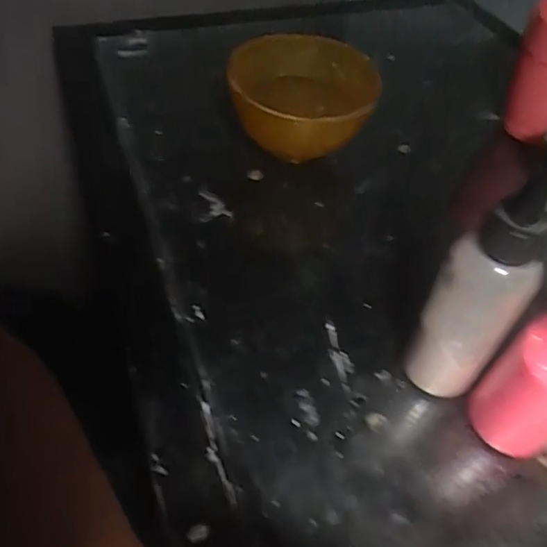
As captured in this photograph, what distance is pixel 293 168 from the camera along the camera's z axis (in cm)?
38.4

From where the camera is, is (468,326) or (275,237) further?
(275,237)

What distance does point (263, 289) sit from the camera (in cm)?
32.4

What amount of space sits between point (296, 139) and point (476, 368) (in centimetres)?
19.2

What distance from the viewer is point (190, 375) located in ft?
0.93

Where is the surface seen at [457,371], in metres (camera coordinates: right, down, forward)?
(0.094, 0.050, 0.262)

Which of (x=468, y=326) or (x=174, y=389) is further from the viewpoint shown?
(x=174, y=389)

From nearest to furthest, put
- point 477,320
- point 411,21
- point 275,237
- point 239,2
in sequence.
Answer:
point 477,320 < point 275,237 < point 239,2 < point 411,21

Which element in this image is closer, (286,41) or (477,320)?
(477,320)

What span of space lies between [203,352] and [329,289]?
90mm

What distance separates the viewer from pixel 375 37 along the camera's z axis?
0.55 meters

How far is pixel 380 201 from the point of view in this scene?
37.3 cm

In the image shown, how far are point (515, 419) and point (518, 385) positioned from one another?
0.076 feet

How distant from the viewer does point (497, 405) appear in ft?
0.84

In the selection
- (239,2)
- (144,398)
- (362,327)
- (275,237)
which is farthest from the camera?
(239,2)

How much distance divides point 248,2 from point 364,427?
18.00 inches

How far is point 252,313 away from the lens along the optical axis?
0.31 metres

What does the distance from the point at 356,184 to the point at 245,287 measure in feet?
0.42

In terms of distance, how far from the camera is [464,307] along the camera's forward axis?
0.754ft

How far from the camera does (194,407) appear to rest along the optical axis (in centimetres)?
27.4

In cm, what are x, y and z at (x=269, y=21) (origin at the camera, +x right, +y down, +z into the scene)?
(-0.4, -26.6, 53.9)

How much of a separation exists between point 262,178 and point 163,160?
0.265ft

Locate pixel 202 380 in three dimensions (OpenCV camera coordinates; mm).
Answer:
(-39, 59, 281)
